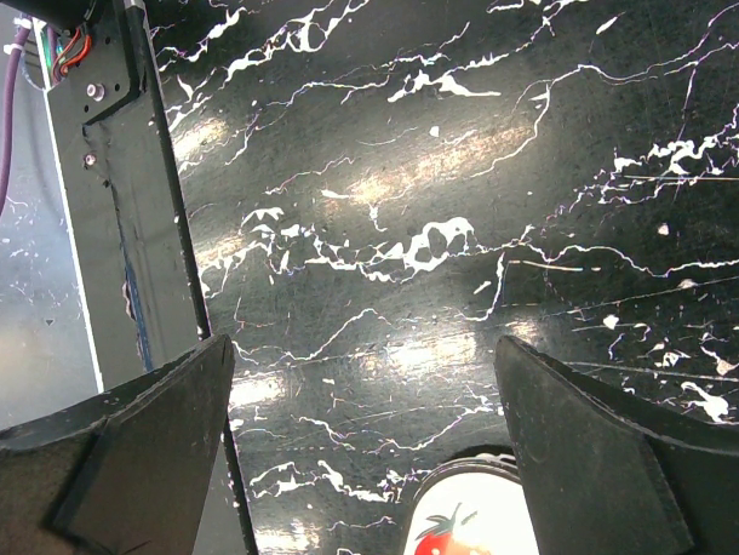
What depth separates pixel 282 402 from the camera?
1.044 ft

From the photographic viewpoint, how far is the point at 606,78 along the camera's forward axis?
0.230 meters

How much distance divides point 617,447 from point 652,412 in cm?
1.5

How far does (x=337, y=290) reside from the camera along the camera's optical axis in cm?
29.8

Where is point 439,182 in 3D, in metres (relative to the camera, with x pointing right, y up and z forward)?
(0.039, 0.053, 0.268)

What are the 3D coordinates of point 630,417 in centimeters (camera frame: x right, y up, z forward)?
(4.6, -2.4, 8.2)

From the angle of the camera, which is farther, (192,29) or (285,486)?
(192,29)

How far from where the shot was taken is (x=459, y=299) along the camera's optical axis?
26.3 cm

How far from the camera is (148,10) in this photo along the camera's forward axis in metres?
0.368

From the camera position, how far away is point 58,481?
0.065 metres

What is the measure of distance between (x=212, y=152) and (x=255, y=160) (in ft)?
0.131

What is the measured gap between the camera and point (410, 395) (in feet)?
0.910

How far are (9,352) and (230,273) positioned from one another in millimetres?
294

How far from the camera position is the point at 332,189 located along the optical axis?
0.978 feet

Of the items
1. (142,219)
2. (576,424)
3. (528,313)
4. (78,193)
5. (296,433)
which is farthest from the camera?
(78,193)

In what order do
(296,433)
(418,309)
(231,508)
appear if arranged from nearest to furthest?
(418,309)
(296,433)
(231,508)

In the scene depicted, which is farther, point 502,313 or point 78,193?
point 78,193

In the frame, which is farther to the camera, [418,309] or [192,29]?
[192,29]

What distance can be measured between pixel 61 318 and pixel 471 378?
368 mm

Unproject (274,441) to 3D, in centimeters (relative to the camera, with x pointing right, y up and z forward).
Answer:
(-6.5, -11.2, 32.2)

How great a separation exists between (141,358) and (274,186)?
0.593 ft

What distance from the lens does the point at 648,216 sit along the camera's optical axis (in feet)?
0.731

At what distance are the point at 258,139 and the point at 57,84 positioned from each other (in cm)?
23.1
